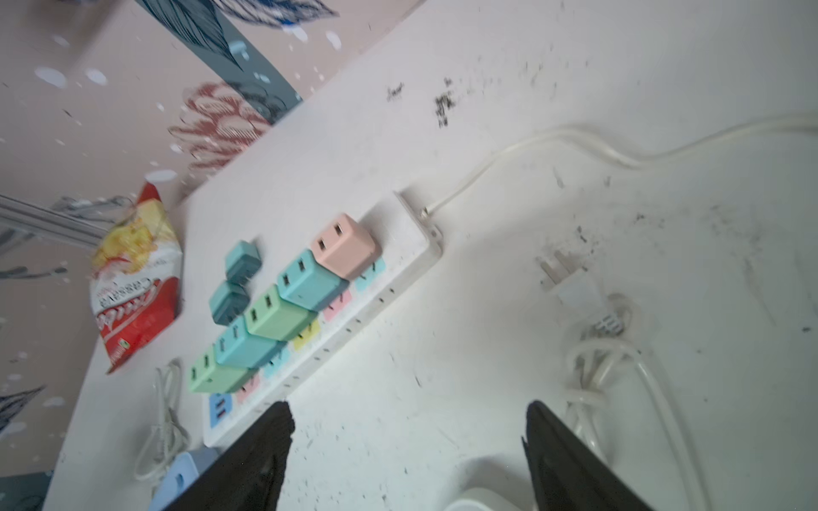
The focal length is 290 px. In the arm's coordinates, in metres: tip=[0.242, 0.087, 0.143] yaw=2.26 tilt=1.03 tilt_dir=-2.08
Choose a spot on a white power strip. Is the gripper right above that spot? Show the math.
White power strip: at (398, 283)
Where the gripper would land: (505, 406)
Offset right in the image ≈ -0.074 m
Offset up in the image ≈ 0.092 m
Image right, in the arm's axes = (cos(yaw), sin(yaw)) = (cos(2.26), sin(2.26)) = (-0.636, 0.772)
Image up, in the arm's axes = (-sin(yaw), cos(yaw)) = (-0.772, -0.636)
Move = offset right * image right + offset up * image up = -0.074 * (-0.636, 0.772) + 0.092 * (-0.772, -0.636) = (-0.024, -0.116) m
Target = tip + move = (0.242, 0.087) + (-0.024, -0.116) = (0.218, -0.029) m
Length of the move = sqrt((-0.024)^2 + (-0.116)^2) = 0.118 m
Lined up (within 0.02 m)? 0.118 >= 0.02, so no
